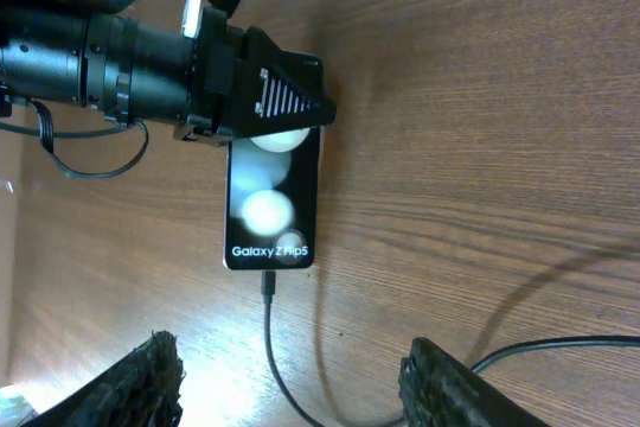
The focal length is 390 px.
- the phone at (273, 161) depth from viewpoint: 11 in
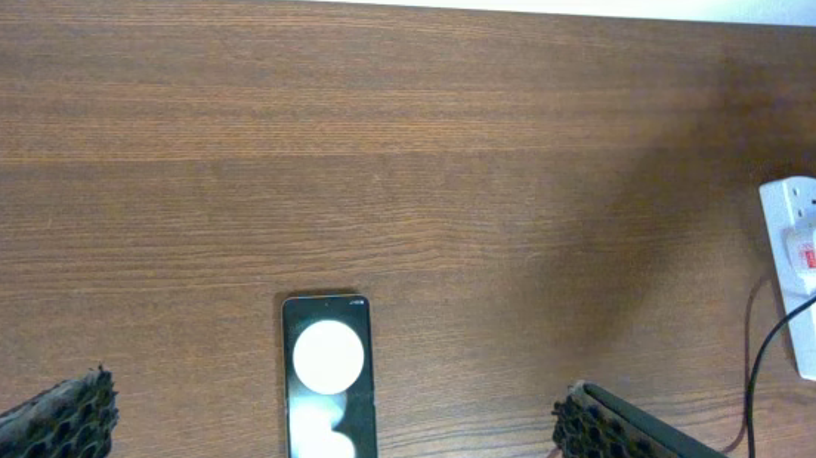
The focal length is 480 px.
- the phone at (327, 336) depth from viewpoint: 15 in
